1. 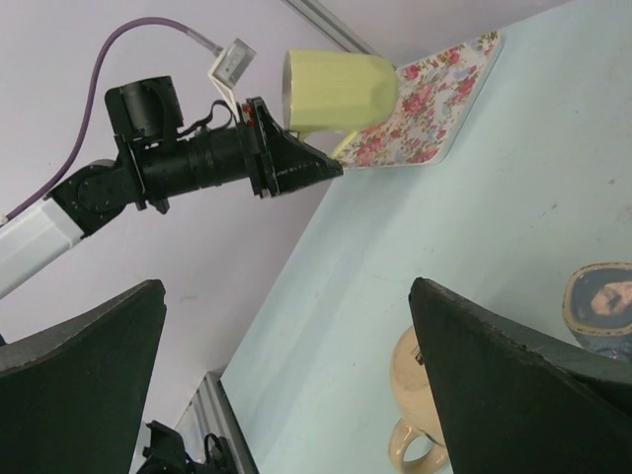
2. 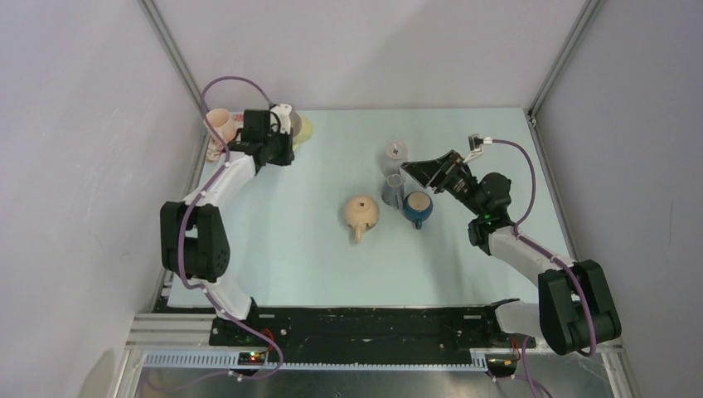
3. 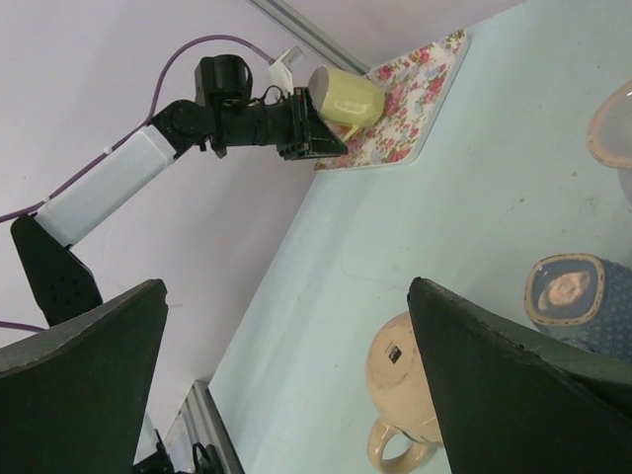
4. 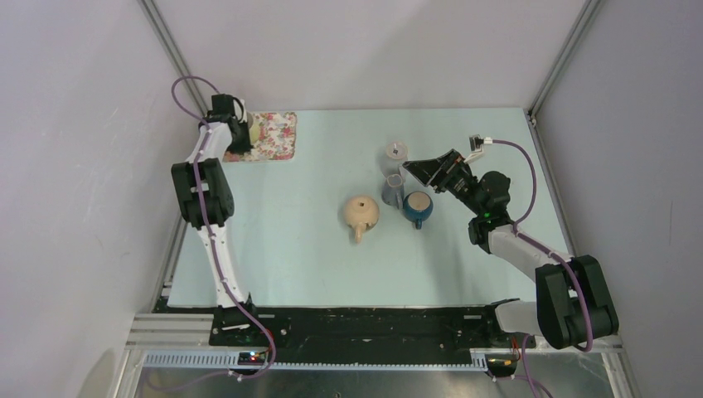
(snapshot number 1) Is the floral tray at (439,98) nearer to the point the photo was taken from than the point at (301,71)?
no

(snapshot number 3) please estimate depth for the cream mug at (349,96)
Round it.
64 cm

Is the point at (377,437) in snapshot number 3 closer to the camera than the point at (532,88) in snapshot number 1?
yes

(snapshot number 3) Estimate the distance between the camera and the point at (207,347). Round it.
86 cm

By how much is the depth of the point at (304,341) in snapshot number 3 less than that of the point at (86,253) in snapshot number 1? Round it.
15 cm

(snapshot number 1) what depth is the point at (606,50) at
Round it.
44 cm

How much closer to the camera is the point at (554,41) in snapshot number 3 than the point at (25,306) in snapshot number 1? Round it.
25 cm

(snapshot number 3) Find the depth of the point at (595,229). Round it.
33 cm

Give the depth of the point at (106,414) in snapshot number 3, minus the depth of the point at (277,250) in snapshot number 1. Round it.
-79 cm

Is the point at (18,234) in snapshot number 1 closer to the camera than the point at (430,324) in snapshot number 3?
no

